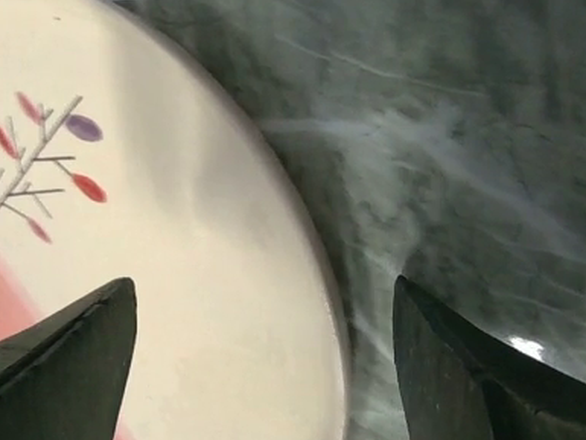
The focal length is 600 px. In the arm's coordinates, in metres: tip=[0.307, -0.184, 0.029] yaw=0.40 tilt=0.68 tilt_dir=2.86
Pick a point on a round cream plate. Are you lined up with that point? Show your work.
Round cream plate: pixel (69, 157)
Spot straight below the gripper: (293, 270)
Offset right in the image ~ -0.087 m
Offset up in the image ~ 0.015 m
Image right, in the arm's axes = (cos(yaw), sin(yaw)) = (cos(0.40), sin(0.40)) = (0.921, 0.389)
Image up, in the arm's axes = (-sin(yaw), cos(yaw)) = (-0.389, 0.921)
Move = offset right * image right + offset up * image up = -0.087 * (0.921, 0.389) + 0.015 * (-0.389, 0.921) = (-0.086, -0.020) m
Target = tip + move = (0.307, -0.184) + (-0.086, -0.020) = (0.221, -0.204) m
Length of the move = sqrt((-0.086)**2 + (-0.020)**2) = 0.088 m
Lined up (within 0.02 m)? 0.088 >= 0.02, so no
